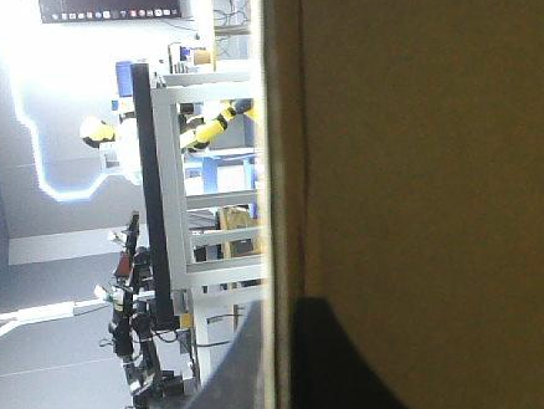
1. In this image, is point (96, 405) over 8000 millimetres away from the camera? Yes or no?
no
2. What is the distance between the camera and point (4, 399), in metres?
4.03 metres
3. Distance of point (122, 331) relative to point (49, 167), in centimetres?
371 centimetres
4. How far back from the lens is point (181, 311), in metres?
1.99 metres
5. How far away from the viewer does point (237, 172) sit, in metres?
3.73 metres
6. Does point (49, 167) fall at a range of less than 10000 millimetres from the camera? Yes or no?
yes
